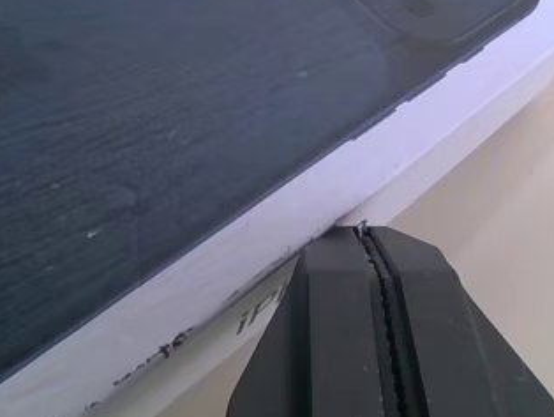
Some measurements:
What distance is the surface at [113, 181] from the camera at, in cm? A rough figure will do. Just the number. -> 9
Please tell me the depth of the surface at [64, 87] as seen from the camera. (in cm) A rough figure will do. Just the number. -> 10
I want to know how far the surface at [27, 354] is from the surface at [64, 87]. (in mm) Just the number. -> 37
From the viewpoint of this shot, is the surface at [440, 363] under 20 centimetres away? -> yes
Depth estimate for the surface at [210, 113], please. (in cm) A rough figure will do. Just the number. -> 10
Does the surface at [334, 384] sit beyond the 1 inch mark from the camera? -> yes
